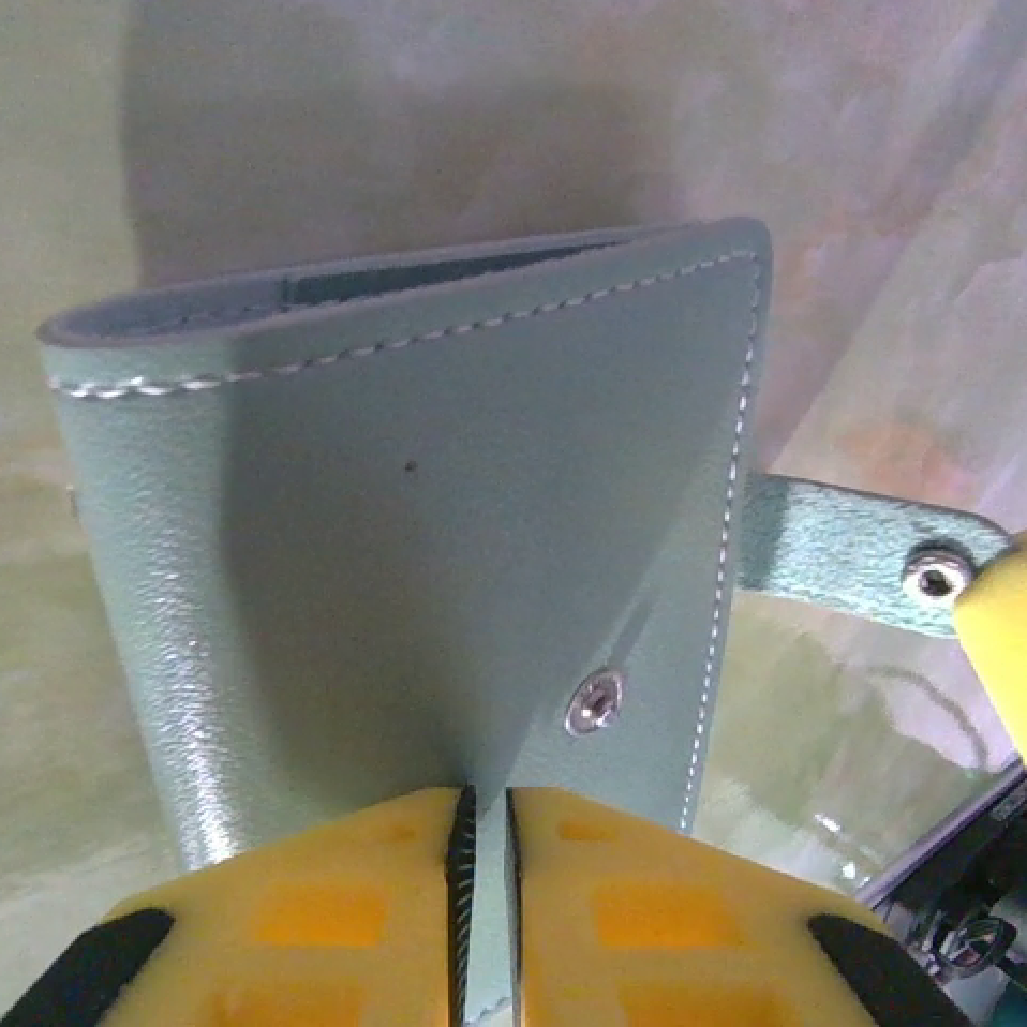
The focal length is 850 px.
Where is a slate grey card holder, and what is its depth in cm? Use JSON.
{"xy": [395, 496], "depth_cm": 7.2}
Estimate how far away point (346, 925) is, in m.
0.062
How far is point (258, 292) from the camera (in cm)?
7.4
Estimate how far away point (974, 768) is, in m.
0.337
